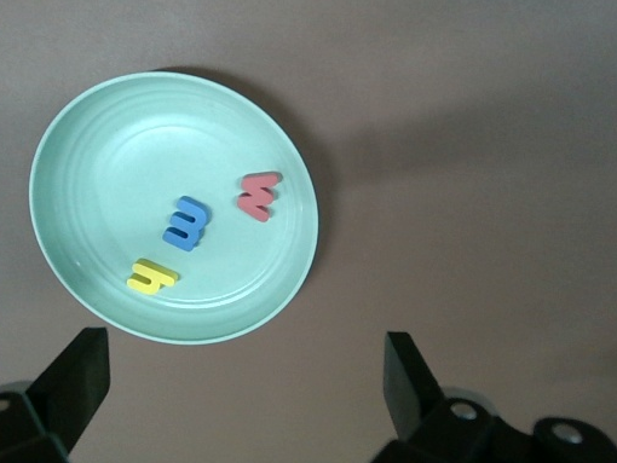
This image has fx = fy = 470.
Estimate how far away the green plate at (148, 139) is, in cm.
32.4
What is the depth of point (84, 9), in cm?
30.4
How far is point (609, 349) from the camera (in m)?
0.352
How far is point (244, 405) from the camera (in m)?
0.398
